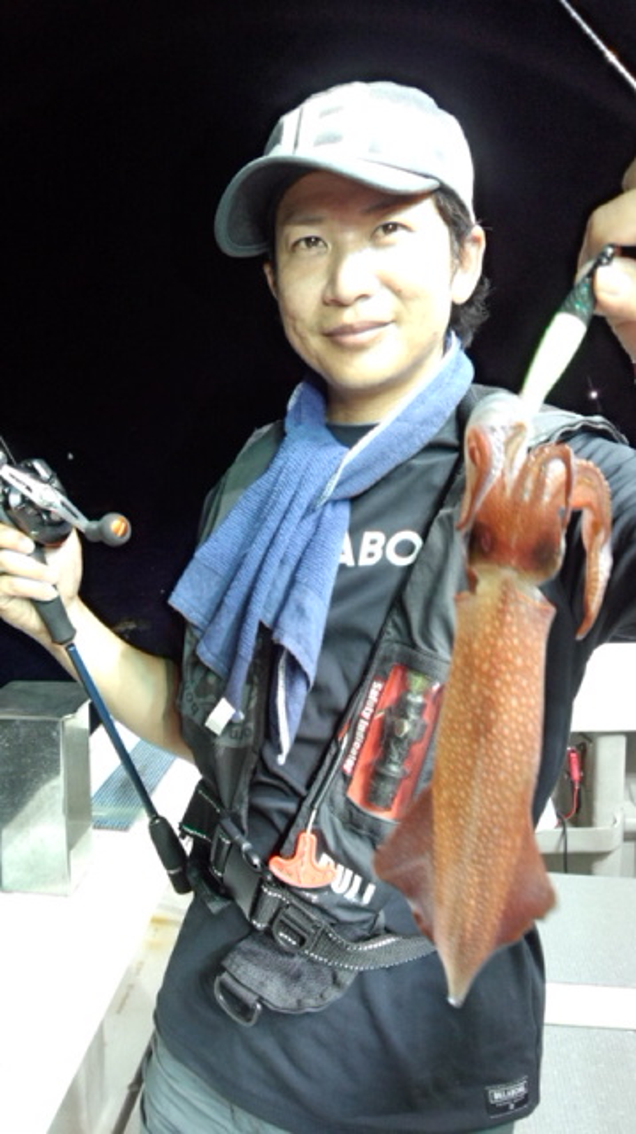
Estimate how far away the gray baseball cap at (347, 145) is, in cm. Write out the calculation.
Edges: (217, 205), (473, 164)
True span ≈ 20.7 cm
Apparent span = √((473 - 217)² + (205 - 164)²) = 259 px
Focal length ≈ 840 px
Depth = focal length · true span / apparent span = 840 · 20.7 / 259 = 67.1 cm
